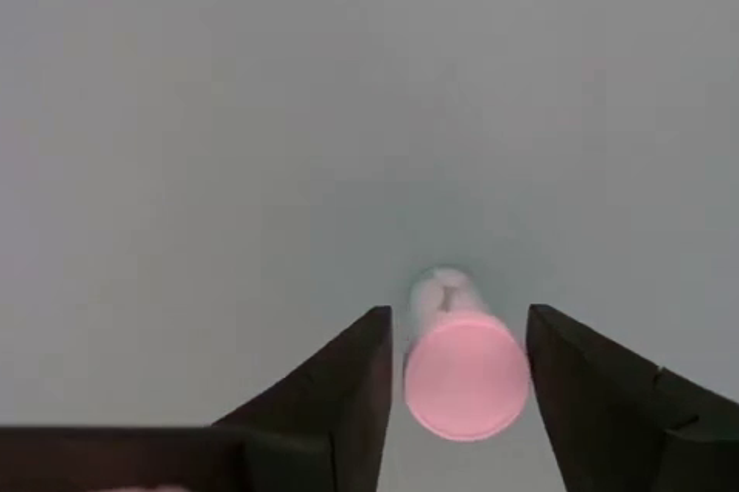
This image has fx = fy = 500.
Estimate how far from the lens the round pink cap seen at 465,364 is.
Roughly 9.7 centimetres.

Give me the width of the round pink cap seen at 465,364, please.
Somewhere near 2.4 centimetres.

